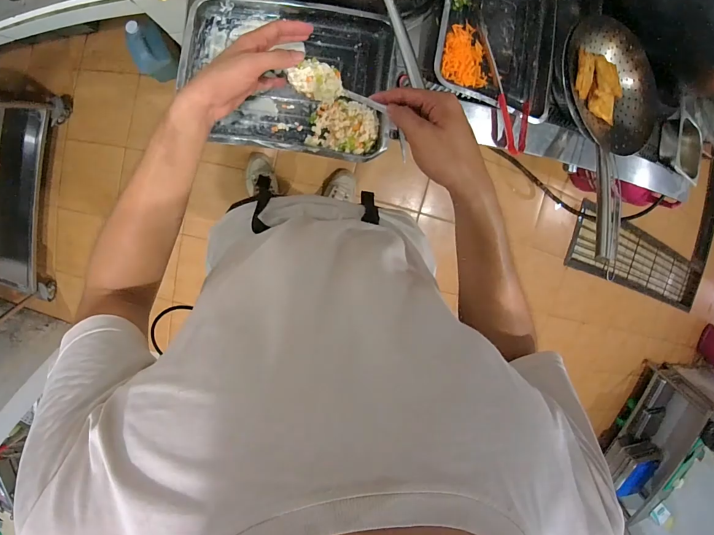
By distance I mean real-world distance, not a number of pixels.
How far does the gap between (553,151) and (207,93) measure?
684 millimetres

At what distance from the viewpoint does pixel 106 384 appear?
0.22 m

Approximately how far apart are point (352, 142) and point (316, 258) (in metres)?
0.33

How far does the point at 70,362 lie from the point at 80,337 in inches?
1.11

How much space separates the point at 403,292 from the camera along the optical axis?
323 millimetres

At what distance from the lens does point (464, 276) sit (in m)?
0.41

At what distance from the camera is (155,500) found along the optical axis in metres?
0.13

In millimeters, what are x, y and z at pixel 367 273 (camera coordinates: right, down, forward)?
(9, 5, 324)

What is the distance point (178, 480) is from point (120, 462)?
0.04 m

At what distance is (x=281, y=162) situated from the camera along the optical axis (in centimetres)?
137.7

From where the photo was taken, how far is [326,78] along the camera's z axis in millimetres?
347

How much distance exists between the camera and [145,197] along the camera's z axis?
326mm

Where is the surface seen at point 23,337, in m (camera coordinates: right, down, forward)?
(-1.434, 0.334, 1.154)

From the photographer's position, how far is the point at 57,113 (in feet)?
3.28

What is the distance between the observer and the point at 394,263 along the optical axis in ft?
1.23

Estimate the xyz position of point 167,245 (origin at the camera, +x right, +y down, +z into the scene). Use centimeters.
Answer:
(-19.9, -2.3, 36.4)
